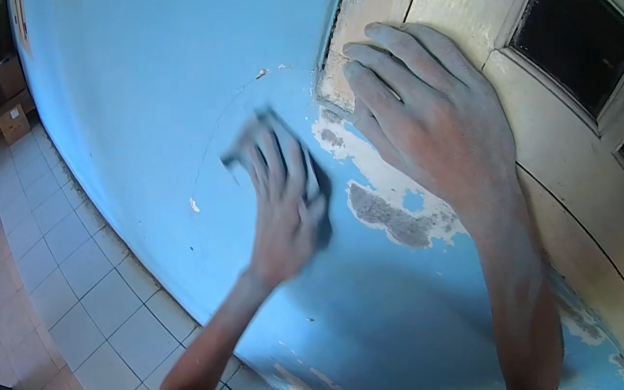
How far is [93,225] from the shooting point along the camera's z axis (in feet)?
4.98

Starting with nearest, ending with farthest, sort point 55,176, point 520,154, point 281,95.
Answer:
point 520,154, point 281,95, point 55,176

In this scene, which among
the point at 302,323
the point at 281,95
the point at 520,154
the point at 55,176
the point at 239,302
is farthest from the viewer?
the point at 55,176

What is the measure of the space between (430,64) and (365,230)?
19.4 cm

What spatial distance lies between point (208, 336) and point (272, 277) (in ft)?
0.34

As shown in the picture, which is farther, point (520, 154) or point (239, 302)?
point (239, 302)

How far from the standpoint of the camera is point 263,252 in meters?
0.32

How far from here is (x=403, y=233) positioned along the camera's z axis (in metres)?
0.27

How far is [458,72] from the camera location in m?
0.14

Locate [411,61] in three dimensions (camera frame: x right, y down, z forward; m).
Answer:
(0.057, -0.076, 0.149)

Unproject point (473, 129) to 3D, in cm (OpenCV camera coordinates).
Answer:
(9.2, -3.9, 14.7)

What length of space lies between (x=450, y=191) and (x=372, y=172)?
0.311ft

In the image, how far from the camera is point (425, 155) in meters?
0.15

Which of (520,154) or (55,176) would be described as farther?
(55,176)

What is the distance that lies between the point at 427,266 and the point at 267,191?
0.619ft

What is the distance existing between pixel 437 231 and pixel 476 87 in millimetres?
142

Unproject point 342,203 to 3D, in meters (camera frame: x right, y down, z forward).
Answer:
(0.031, 0.009, 0.299)

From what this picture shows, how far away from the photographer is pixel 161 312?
1.31 meters

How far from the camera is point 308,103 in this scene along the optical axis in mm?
255

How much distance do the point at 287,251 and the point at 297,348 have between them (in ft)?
1.55

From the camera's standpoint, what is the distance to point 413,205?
249mm

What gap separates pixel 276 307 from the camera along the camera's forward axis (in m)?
0.57

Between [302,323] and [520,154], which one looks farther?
[302,323]
